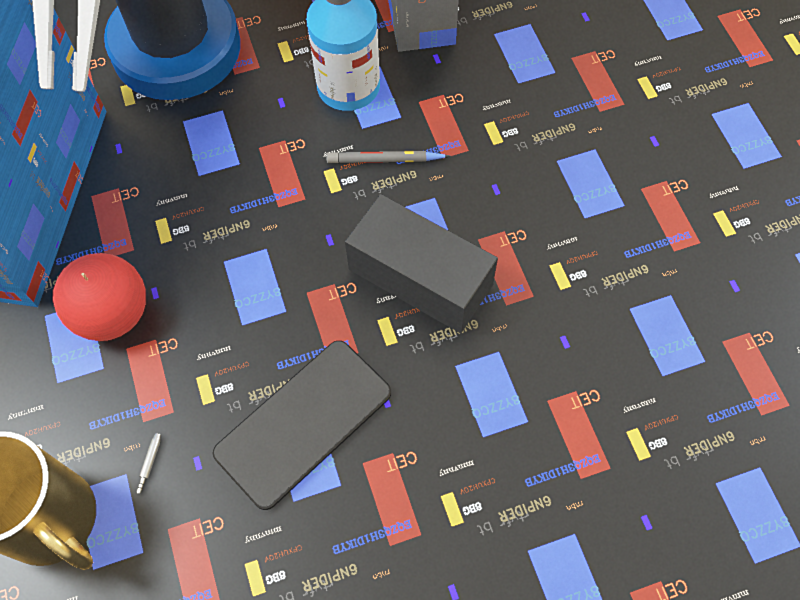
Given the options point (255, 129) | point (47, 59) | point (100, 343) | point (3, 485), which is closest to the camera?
point (47, 59)

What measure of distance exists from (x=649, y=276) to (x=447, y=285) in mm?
205

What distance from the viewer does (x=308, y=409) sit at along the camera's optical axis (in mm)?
788

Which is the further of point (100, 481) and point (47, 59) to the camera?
point (100, 481)

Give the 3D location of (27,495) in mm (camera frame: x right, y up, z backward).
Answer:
(-318, -167, -763)

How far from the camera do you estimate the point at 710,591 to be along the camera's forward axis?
0.727m

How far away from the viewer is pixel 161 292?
2.777 ft

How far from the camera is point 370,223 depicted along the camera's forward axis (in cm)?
80.8

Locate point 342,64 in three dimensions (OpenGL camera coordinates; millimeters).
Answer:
(-56, 227, -864)

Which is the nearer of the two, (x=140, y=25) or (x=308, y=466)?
(x=308, y=466)

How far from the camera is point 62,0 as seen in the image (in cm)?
99.9

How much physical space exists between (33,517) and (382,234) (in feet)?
1.197

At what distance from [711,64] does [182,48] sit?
553 mm

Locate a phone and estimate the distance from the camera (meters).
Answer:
[301,424], 0.782 meters

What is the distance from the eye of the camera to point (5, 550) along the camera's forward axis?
0.672 m

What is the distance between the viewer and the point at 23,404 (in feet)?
2.630

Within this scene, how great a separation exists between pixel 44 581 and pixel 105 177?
391 mm

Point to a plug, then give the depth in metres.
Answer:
(149, 460), 0.771 metres

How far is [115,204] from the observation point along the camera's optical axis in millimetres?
887
